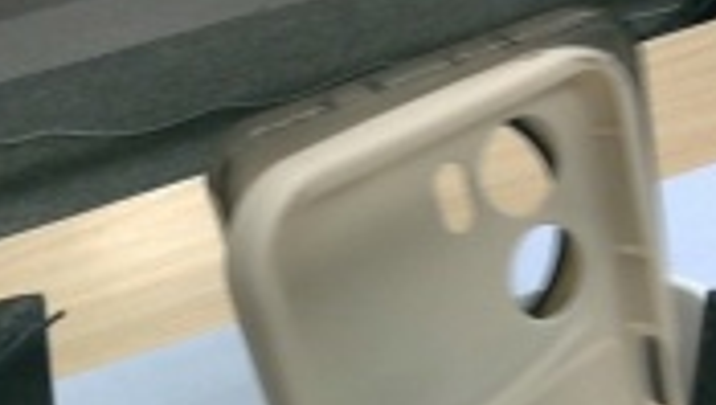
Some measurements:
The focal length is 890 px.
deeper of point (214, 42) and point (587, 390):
point (214, 42)
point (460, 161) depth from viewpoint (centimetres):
15.1
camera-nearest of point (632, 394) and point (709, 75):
point (632, 394)
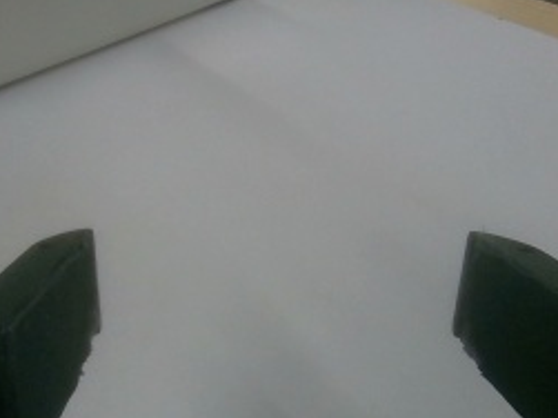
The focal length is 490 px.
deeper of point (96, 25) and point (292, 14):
point (292, 14)
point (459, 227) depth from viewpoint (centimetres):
23.2
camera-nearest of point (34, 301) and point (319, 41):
point (34, 301)
